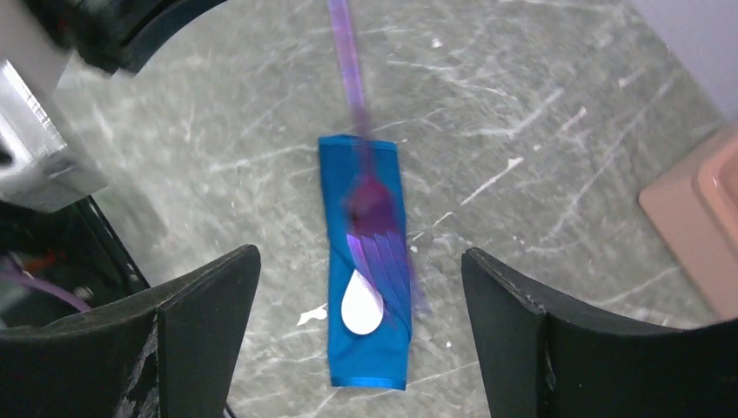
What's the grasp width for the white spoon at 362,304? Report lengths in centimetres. Approx. 4.4 cm.
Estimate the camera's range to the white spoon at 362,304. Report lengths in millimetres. Approx. 393 mm.
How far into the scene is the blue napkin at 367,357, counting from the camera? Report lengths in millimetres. Approx. 378 mm.
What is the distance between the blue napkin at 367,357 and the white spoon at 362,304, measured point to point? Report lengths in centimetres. Approx. 5.2 cm.
